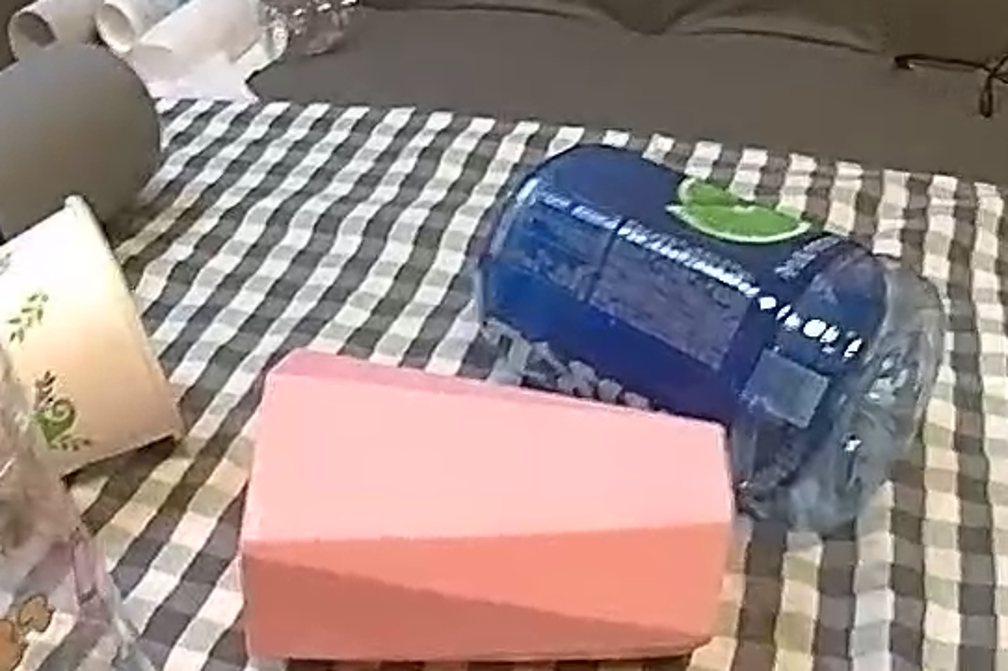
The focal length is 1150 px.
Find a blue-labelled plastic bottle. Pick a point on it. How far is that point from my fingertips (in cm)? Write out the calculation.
Where the fingertips would meet: at (472, 665), depth ~ 12.9 cm
Blue-labelled plastic bottle: at (633, 281), depth ~ 27.3 cm
Ahead = object depth - fingertip depth = 27.3 - 12.9 = 14.4 cm
Right of the fingertips ~ 4.0 cm
Down from the fingertips ~ -5.3 cm
Straight-line distance = sqrt(ahead**2 + right**2 + down**2) = sqrt(14.4**2 + 4.0**2 + (-5.3)**2) = 15.9 cm
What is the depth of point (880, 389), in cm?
25.3
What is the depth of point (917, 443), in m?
0.300
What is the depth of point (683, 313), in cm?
26.4
